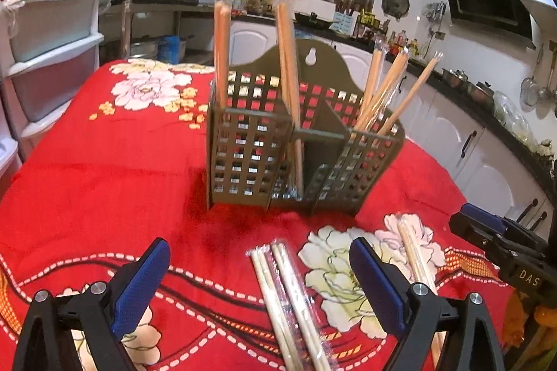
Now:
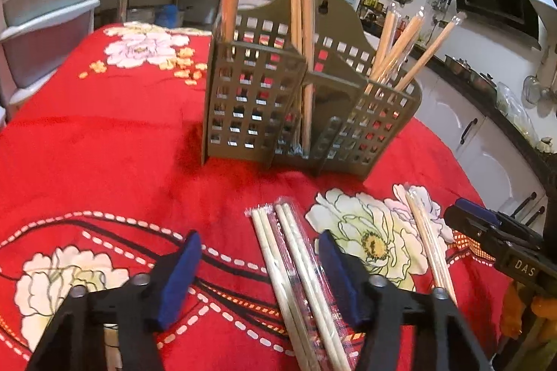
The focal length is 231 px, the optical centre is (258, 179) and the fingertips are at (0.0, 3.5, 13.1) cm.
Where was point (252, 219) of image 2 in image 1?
[251, 258]
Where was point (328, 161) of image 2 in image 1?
[320, 201]
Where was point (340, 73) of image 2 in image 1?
[326, 126]
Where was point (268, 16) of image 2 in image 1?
[261, 70]
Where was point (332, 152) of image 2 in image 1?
[323, 194]
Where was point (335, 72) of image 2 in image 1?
[321, 126]
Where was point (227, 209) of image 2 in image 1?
[230, 249]
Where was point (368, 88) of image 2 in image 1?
[351, 137]
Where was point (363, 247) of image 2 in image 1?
[351, 278]
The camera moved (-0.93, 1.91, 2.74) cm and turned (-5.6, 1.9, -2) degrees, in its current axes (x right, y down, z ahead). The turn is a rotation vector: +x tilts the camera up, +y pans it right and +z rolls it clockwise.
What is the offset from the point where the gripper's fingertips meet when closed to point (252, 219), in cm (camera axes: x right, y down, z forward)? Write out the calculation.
In image 1: (251, 258)
Lens distortion: too large to triangulate
Depth ≈ 16.4 cm
Right of the camera = (x − centre x) × depth / focal length = (252 − 258) × 16.4 / 231 = -0.4 cm
Down from the camera = (y − centre y) × depth / focal length = (219 − 179) × 16.4 / 231 = 2.8 cm
Offset = (right, down, depth) − fingertips = (-0.4, 2.8, 16.4) − (0.0, 3.5, 13.1) = (-0.4, -0.7, 3.3) cm
If I closed now, would that point be between the fingertips? no
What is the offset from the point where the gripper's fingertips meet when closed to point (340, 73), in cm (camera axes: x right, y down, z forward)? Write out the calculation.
In image 1: (326, 126)
Lens distortion: too large to triangulate
Depth ≈ 17.6 cm
Right of the camera ≈ 7.1 cm
Down from the camera ≈ -9.2 cm
Offset = (right, down, depth) − fingertips = (7.1, -9.2, 17.6) − (0.0, 3.5, 13.1) = (7.1, -12.7, 4.5) cm
If I closed now, would that point be between the fingertips? no
